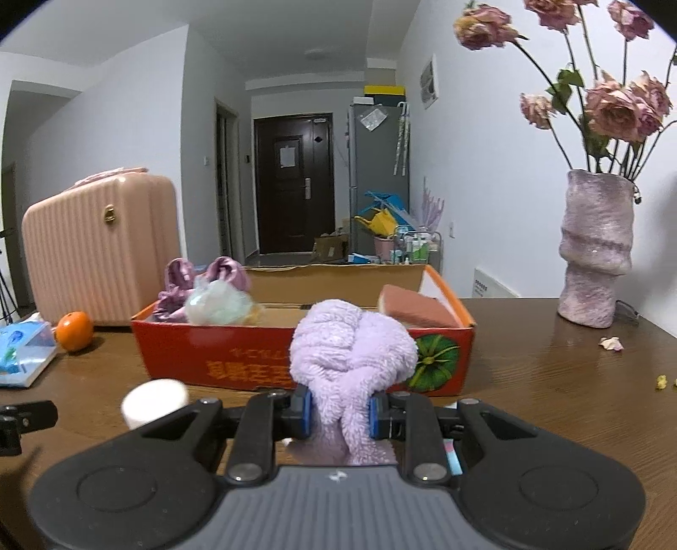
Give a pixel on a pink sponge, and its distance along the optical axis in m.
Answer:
(417, 311), 0.284 m

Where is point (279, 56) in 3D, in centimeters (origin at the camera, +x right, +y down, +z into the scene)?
(-73.6, -306.8, 292.5)

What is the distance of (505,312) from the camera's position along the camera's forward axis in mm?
463

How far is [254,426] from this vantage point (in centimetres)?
7.6

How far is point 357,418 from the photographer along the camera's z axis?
10.6cm

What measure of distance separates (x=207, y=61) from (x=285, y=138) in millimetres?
1965

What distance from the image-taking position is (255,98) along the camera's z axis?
12.832ft

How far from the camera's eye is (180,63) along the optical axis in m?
1.91

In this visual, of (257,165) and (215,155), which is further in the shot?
(257,165)

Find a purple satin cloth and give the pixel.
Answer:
(182, 288)

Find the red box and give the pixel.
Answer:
(220, 351)

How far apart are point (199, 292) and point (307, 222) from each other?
4.59 meters

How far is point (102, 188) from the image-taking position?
33.2 cm

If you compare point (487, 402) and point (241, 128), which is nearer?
point (487, 402)

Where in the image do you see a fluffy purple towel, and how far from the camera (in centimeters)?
(353, 351), 12.8 centimeters

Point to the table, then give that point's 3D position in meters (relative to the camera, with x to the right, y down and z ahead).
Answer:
(550,381), at (0.227, 0.082, 0.277)

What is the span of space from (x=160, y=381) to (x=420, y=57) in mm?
2700

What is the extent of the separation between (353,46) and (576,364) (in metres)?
3.91

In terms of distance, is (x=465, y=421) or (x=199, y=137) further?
(x=199, y=137)

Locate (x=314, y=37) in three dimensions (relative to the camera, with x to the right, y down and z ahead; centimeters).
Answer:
(-27.3, -290.6, 247.7)

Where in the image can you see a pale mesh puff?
(220, 307)

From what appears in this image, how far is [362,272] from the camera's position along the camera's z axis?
1.546 ft

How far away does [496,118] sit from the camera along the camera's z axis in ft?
3.30
